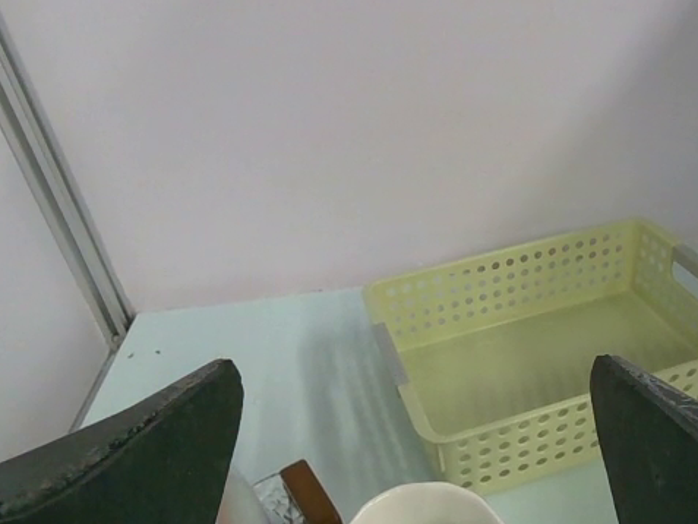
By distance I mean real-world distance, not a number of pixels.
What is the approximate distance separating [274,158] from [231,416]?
558mm

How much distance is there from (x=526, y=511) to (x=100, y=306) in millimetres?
541

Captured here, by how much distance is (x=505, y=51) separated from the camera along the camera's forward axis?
0.61 metres

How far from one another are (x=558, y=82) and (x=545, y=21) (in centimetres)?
6.1

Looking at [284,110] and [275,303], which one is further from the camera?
[275,303]

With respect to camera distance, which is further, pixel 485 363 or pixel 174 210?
pixel 174 210

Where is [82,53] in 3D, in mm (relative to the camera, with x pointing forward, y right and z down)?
(640, -251, -198)

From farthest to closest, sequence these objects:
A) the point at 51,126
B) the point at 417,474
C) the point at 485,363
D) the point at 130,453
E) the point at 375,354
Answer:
the point at 51,126, the point at 375,354, the point at 485,363, the point at 417,474, the point at 130,453

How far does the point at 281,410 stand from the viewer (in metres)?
0.58

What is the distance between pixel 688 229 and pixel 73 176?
0.69 meters

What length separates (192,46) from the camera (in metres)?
0.63

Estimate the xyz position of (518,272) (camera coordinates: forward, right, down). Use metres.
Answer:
(0.610, 0.169, 0.011)

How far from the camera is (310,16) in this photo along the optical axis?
0.61m

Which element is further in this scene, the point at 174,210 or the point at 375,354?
the point at 174,210

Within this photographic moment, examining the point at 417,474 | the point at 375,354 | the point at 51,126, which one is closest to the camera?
the point at 417,474

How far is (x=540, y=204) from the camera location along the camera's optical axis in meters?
0.69

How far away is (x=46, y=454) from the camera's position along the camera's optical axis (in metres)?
0.09

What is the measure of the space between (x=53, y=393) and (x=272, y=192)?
0.993 feet

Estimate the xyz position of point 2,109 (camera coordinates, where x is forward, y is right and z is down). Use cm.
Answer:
(64.7, -32.9, -14.5)

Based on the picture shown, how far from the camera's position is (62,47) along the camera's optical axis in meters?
0.64

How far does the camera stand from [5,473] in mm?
87

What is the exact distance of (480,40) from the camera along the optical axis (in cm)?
61.2

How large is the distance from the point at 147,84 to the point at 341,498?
1.437ft
